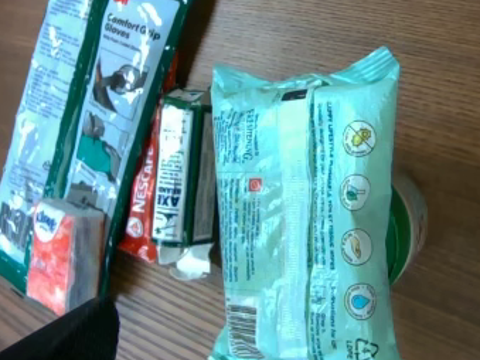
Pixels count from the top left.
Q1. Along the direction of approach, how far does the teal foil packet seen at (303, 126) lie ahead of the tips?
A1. 86 mm.

